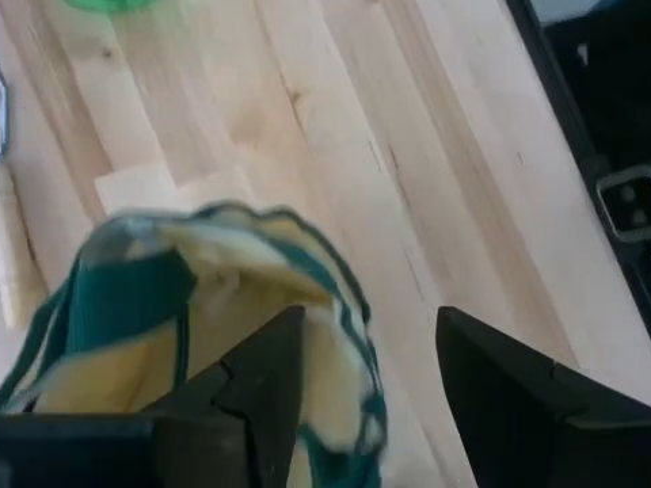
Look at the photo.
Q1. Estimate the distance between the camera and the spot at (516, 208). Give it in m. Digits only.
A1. 0.311

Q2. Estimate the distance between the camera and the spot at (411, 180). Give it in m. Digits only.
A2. 0.301

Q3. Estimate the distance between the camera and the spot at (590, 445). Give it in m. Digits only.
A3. 0.052

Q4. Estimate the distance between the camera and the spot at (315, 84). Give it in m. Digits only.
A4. 0.298

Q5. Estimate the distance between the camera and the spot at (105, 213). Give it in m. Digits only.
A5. 0.266

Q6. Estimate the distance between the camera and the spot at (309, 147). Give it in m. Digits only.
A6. 0.292

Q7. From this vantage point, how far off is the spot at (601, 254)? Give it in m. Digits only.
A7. 0.318

